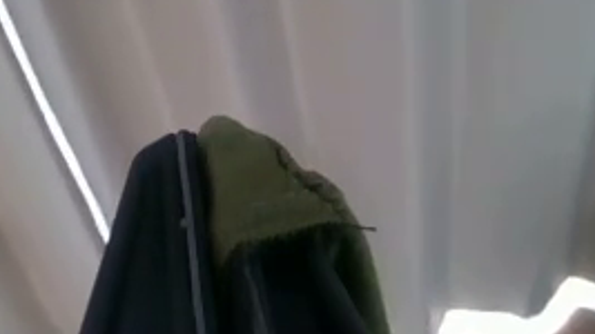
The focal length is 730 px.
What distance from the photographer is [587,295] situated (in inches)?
47.65

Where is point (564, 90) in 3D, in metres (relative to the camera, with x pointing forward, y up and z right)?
(0.936, 0.089, 0.301)

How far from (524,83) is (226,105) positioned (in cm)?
35.0

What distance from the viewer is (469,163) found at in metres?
0.973

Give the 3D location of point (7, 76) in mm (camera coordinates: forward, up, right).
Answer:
(737, 98, -308)

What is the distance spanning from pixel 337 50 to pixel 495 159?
0.280 m

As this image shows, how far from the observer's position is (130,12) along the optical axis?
0.727m

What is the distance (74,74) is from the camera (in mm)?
751

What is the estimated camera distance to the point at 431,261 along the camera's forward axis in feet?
3.527

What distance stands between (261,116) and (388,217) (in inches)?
9.97

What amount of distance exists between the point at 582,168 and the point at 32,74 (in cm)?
70.5

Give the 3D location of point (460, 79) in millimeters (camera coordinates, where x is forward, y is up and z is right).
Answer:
(887, 99, 175)

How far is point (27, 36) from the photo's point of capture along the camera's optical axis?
2.341ft

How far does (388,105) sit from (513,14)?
159mm

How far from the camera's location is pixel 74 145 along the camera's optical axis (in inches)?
31.93

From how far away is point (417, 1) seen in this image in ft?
2.660

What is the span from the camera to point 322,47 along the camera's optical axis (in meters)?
0.814
